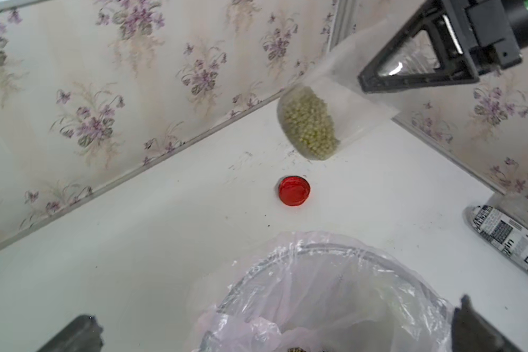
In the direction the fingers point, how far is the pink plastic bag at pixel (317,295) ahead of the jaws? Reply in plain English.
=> Looks like 192 millimetres.
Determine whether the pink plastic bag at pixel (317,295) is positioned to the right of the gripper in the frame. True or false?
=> True
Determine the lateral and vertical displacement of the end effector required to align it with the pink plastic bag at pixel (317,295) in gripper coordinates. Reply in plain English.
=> Go 41 millimetres right and 220 millimetres down.
